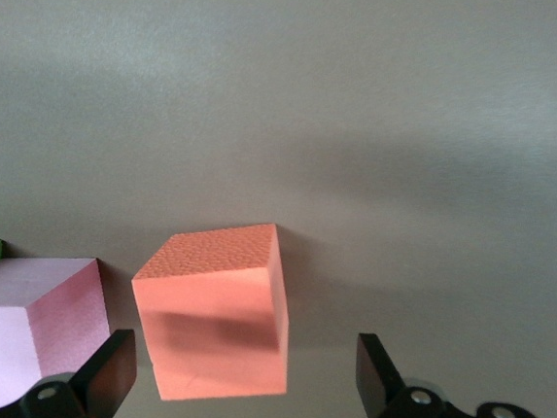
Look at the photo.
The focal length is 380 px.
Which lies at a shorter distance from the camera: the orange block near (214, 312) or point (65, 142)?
Comparing the orange block near (214, 312) with point (65, 142), the nearer to the camera is the orange block near (214, 312).
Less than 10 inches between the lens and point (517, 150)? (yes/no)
Yes.
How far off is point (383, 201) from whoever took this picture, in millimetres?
Seen from the camera, point (383, 201) lies at a depth of 204 millimetres.
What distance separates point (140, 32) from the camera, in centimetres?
Relative to the camera, point (140, 32) sits at a depth of 19.2 centimetres.
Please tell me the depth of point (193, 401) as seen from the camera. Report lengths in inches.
Relative to the camera, point (193, 401) sits at a depth of 9.6 inches.
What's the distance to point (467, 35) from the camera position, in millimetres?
The camera is separated from point (467, 35) by 183 millimetres.
